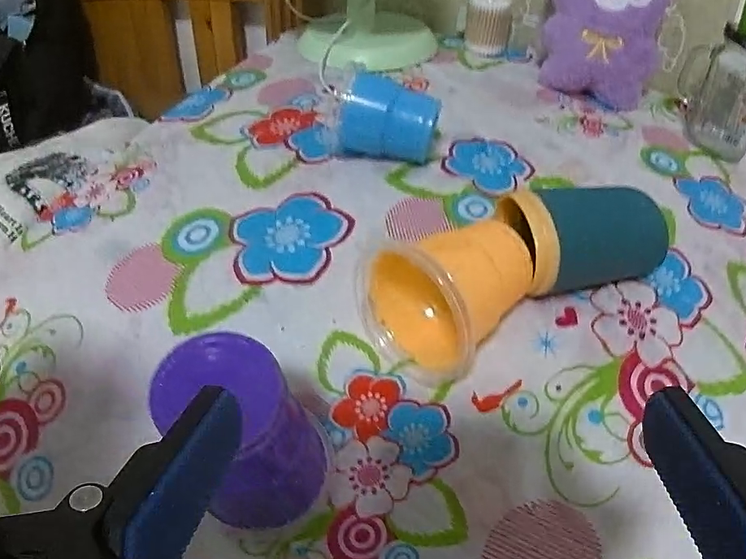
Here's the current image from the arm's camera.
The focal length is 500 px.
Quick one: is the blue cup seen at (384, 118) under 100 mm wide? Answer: yes
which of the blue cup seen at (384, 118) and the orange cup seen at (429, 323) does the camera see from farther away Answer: the blue cup
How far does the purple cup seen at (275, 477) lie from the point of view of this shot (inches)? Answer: around 6.7 in
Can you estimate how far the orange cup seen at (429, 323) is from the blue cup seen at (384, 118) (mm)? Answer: around 170 mm
